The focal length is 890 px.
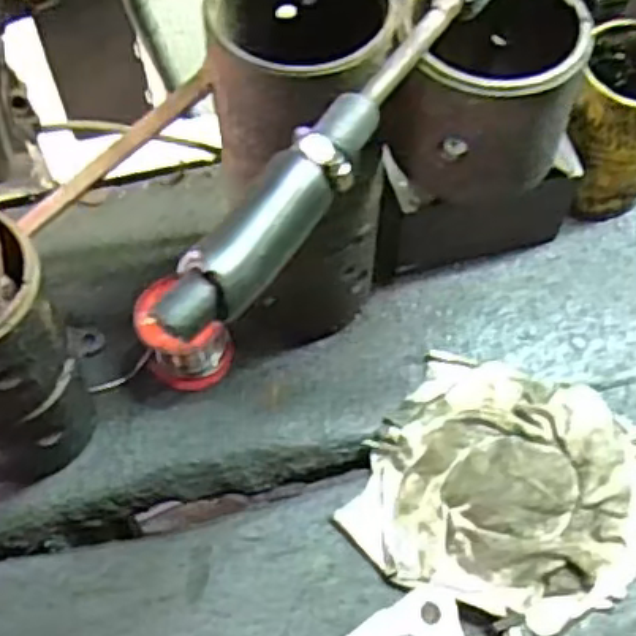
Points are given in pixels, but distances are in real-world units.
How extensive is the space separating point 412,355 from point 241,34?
0.23 m

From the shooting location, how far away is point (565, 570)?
507mm

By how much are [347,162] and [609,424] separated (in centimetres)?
27.2

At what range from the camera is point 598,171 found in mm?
585

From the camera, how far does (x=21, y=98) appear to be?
48.7 centimetres

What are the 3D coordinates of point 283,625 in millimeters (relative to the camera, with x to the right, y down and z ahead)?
(-19, 175, 503)

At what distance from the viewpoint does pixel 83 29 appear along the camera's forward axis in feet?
2.73

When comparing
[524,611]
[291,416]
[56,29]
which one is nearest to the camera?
[524,611]

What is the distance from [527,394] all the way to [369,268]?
126 millimetres

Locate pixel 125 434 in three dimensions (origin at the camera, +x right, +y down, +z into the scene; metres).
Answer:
(-0.119, 0.072, 0.551)

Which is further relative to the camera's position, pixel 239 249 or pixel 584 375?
pixel 584 375

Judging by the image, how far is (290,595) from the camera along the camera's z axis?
1.675 feet

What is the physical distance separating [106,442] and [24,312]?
16.5 centimetres

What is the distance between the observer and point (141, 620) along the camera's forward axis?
50.2 cm

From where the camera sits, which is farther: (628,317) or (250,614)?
(628,317)

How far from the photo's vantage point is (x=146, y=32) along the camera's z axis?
0.57 meters

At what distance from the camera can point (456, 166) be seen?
42.6 centimetres

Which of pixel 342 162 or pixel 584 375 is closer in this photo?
pixel 342 162

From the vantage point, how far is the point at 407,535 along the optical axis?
0.52 meters

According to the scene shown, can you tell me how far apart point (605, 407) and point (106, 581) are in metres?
0.31

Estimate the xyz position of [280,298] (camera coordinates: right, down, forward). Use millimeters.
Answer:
(-24, -13, 579)

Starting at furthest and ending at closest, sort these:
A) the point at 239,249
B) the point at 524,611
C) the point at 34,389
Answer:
the point at 524,611
the point at 34,389
the point at 239,249

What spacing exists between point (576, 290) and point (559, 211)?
0.05m
